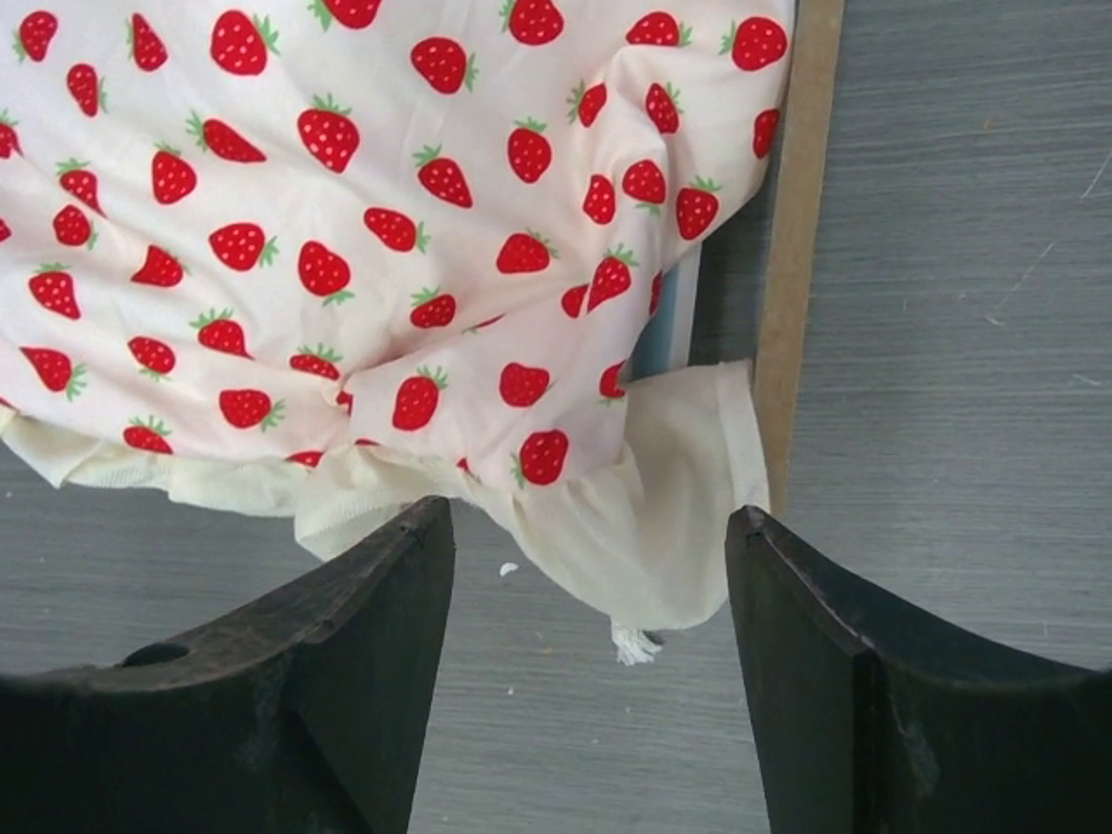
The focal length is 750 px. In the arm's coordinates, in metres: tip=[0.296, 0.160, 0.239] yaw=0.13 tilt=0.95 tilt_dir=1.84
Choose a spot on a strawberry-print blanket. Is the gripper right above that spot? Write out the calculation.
Strawberry-print blanket: at (282, 233)
Where the gripper would land: (647, 502)
Offset right in the picture ≈ -0.106 m
Offset up in the picture ≈ 0.082 m
Picture right, in the arm's axes = (cos(yaw), sin(yaw)) = (cos(0.13), sin(0.13)) = (0.992, 0.130)
Picture up, in the arm's axes = (-sin(yaw), cos(yaw)) = (-0.130, 0.992)
Move = offset right × picture right + offset up × picture up = -0.106 × (0.992, 0.130) + 0.082 × (-0.130, 0.992) = (-0.116, 0.068) m
New position = tip + move = (0.296, 0.160) + (-0.116, 0.068) = (0.180, 0.228) m
Distance to move = √((-0.116)² + 0.068²) = 0.134 m
Lined up (within 0.02 m)? 0.134 ≥ 0.02, so no
